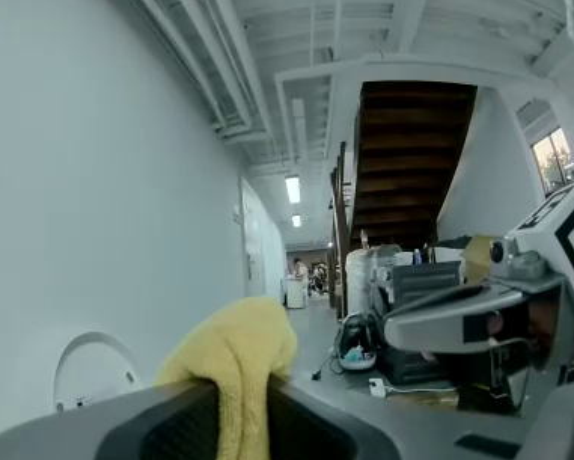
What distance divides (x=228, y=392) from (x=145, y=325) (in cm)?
90.7

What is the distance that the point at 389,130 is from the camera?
2227 millimetres

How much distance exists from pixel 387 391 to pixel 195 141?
2148 millimetres

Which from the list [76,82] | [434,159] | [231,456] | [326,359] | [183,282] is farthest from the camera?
[434,159]

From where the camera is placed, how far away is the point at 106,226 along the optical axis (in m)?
0.63

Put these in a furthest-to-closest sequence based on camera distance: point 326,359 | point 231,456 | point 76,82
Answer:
point 326,359 > point 76,82 > point 231,456

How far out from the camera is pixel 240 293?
85.17 inches

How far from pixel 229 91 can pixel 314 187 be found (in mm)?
2475

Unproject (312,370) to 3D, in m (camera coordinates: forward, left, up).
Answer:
(1.692, -0.254, -1.144)

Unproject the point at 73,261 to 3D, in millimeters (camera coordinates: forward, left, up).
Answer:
(468, 606, -73)

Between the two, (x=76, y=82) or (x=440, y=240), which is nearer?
(x=76, y=82)

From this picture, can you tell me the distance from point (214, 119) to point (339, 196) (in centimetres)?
205.0

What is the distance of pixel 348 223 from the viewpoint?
3.22 m

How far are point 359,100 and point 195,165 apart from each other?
1.56 m

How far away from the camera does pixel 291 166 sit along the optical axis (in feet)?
9.79

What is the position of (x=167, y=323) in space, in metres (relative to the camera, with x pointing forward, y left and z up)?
(0.906, 0.549, -0.436)

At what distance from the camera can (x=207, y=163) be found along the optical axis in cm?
167.3

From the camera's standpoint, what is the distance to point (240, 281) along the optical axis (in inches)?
87.01

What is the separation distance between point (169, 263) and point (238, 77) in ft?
4.42

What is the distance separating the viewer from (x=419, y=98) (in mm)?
1944

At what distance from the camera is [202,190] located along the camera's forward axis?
5.037 feet

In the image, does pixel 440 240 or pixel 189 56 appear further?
pixel 440 240

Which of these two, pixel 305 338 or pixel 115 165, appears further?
pixel 305 338
